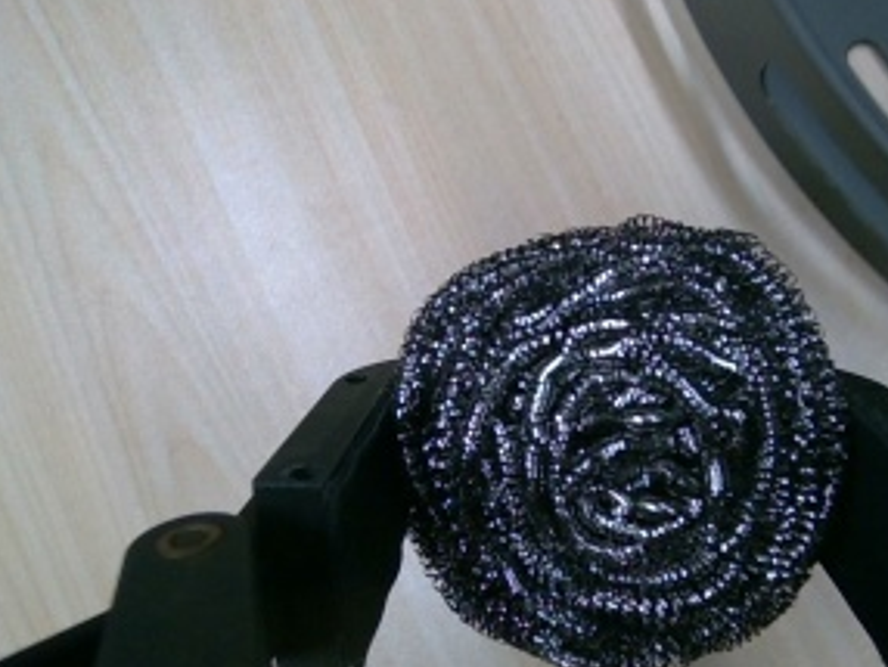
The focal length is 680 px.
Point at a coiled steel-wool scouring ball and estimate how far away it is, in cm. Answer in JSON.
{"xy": [622, 411], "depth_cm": 6.5}
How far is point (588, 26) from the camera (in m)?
0.168
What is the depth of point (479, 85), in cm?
17.0
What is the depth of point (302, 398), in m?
0.172
